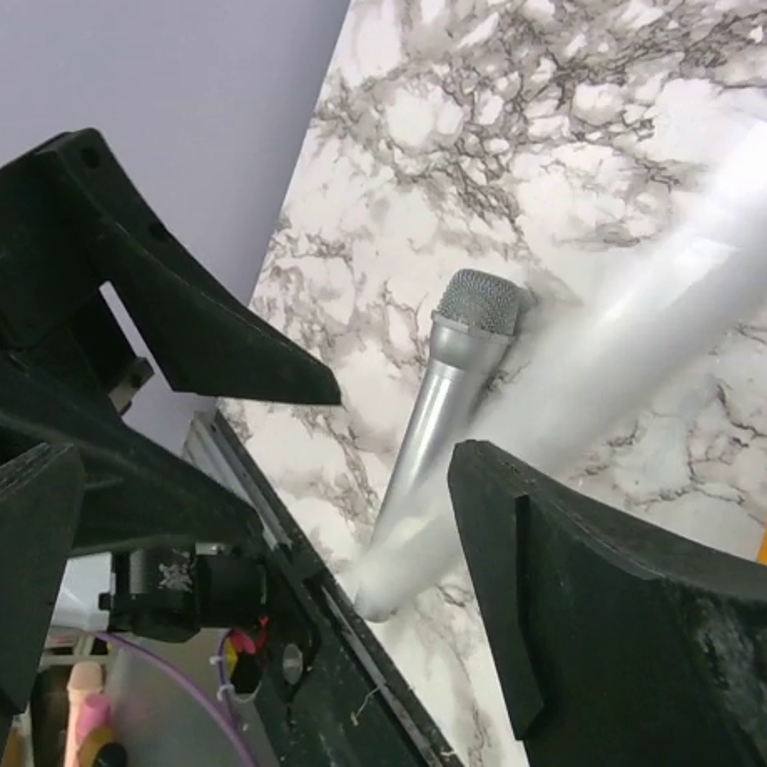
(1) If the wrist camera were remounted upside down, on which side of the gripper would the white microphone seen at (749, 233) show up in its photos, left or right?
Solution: left
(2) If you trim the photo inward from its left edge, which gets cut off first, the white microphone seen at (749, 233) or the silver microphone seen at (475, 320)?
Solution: the silver microphone
